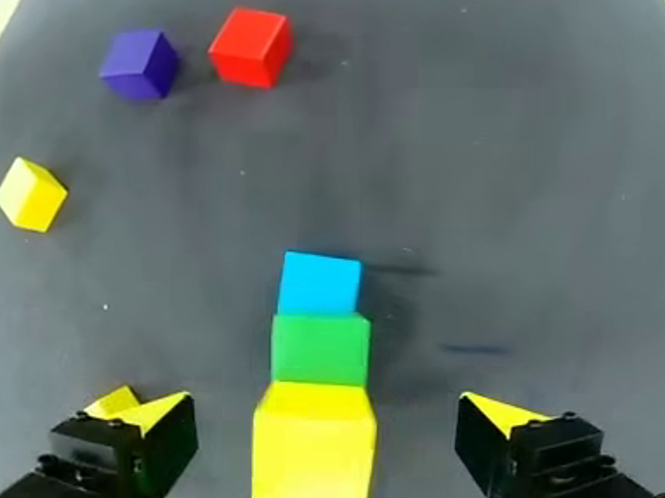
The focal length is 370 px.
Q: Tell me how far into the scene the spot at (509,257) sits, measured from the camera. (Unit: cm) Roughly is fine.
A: Somewhere near 17 cm.
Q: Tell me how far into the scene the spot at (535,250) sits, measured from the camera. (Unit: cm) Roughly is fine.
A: Somewhere near 17 cm.
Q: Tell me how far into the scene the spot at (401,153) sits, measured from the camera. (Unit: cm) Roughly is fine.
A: Somewhere near 18 cm.
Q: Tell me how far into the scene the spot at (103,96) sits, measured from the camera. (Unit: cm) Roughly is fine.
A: Somewhere near 19 cm.
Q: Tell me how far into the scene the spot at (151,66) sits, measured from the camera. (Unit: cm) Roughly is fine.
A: Somewhere near 16 cm.
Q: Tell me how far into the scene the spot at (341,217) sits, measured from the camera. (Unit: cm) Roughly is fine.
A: Somewhere near 17 cm.
